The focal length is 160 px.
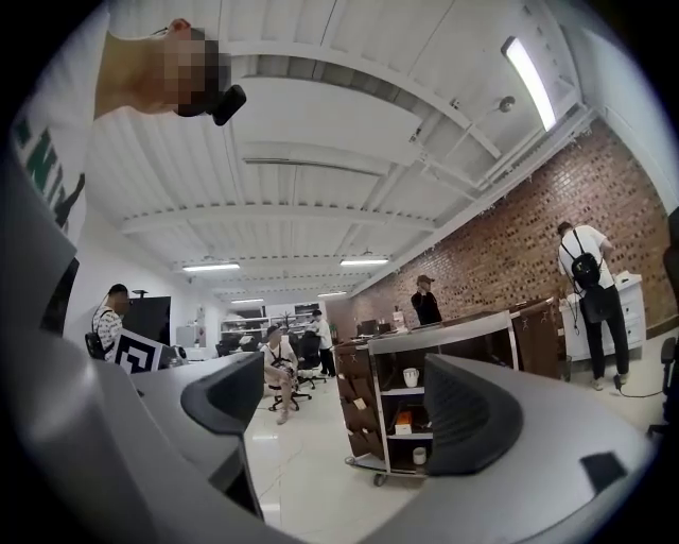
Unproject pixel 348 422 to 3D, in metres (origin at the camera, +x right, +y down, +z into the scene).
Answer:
(0.043, 1.038, 0.877)

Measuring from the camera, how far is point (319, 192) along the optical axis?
6.811 feet

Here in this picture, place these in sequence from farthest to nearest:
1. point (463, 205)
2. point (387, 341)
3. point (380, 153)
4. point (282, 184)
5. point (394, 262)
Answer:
1. point (394, 262)
2. point (463, 205)
3. point (282, 184)
4. point (380, 153)
5. point (387, 341)

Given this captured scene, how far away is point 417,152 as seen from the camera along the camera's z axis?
49.93 inches

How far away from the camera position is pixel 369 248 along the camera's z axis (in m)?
3.957

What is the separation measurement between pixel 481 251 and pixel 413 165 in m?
1.833

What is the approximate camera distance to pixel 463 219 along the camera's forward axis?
8.116 ft

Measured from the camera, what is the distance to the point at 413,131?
106.5cm

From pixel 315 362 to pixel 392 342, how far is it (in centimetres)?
334.6

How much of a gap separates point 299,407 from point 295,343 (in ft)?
3.895

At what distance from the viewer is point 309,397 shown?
2446mm

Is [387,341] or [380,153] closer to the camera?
[387,341]

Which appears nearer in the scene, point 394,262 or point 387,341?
point 387,341

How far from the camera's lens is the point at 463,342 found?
37.32 inches

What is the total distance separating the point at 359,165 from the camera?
4.634 ft

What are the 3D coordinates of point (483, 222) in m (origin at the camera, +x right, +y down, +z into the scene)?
(2.388, -0.850, 2.143)

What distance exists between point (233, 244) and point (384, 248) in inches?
137.57
